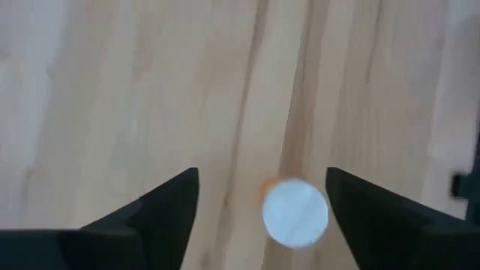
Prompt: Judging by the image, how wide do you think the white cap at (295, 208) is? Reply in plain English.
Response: Side to side, the width of the white cap at (295, 208) is about 1.8 inches.

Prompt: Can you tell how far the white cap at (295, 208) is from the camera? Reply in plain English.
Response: In this image, the depth of the white cap at (295, 208) is roughly 6.7 inches.

